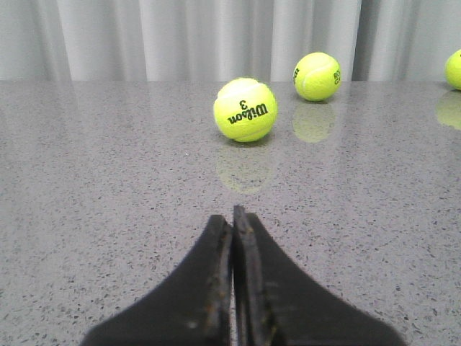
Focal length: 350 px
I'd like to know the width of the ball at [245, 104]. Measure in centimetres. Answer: 6.5
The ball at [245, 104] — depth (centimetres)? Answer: 34.9
